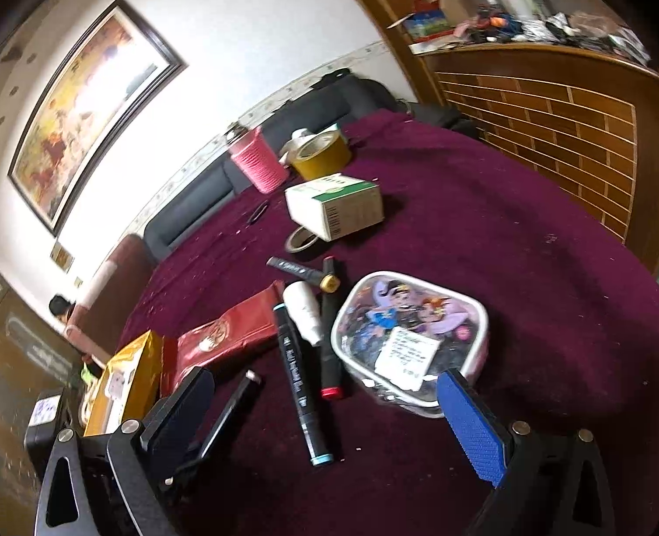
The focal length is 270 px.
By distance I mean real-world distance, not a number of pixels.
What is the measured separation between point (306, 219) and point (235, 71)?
1.662 meters

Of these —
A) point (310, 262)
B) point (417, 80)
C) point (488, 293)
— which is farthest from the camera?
point (417, 80)

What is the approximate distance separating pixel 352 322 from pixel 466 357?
81 mm

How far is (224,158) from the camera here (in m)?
1.468

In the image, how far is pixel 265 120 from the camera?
4.781 feet

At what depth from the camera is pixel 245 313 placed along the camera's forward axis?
0.882ft

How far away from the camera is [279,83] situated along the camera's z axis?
55.50 inches

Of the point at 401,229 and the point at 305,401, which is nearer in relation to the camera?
the point at 305,401

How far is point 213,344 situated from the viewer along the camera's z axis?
250 millimetres

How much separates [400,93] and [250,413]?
6.306 ft

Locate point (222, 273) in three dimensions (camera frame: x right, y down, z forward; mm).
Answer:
(-183, 7, 434)

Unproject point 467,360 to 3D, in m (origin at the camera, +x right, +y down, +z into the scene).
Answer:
(0.073, 0.047, 0.122)

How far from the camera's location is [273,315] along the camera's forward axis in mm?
244

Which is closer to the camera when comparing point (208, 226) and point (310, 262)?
point (310, 262)

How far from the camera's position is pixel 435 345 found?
138mm

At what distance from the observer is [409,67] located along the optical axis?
1.199 metres

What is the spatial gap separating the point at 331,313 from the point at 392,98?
5.283ft

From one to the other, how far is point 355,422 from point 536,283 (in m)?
0.160

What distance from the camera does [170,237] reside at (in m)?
1.581

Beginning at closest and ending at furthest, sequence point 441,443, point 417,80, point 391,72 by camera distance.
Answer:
point 441,443
point 417,80
point 391,72

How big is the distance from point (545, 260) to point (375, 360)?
14.8cm

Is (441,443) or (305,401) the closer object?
(441,443)

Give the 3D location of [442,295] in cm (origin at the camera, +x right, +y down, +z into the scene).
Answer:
(6.9, 1.6, 15.4)
